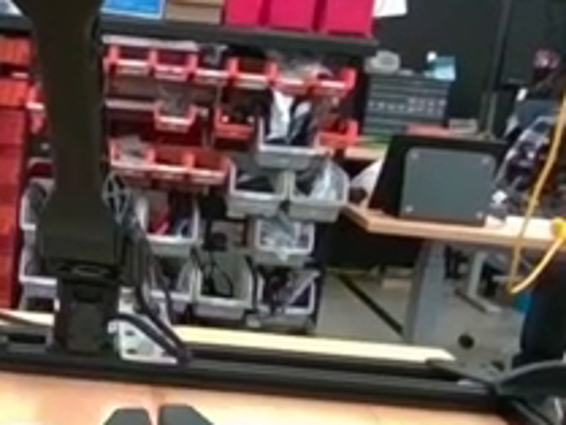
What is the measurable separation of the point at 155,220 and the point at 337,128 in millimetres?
525

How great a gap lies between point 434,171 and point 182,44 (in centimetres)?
72.1

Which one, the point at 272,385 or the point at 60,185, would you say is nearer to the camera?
the point at 60,185

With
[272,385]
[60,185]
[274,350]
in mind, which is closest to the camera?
[60,185]

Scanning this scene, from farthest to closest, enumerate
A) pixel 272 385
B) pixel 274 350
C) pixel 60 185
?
pixel 274 350 > pixel 272 385 > pixel 60 185

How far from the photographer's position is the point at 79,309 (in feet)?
2.412

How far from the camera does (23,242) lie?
8.177 ft

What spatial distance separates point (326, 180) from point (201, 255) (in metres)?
0.367

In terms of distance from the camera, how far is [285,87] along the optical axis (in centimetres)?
228.0

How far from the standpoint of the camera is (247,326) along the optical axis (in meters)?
2.332

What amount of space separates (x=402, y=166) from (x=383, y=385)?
164.1 cm

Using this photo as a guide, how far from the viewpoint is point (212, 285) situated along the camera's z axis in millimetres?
2346

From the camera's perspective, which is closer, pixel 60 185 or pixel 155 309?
pixel 60 185

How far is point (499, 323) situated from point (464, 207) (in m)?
1.636

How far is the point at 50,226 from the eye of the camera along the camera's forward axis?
2.279 feet

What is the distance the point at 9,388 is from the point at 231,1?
1.727 meters

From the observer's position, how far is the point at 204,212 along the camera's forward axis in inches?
92.50

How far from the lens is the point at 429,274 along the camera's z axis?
108.98 inches

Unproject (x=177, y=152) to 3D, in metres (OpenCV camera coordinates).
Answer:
(-0.278, -0.154, 2.299)

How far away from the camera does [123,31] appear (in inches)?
86.82

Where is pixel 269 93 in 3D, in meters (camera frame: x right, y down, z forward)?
(-0.046, -0.295, 2.280)

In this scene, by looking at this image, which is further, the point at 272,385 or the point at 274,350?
the point at 274,350

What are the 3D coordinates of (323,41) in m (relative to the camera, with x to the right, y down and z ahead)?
(0.083, -0.416, 2.291)
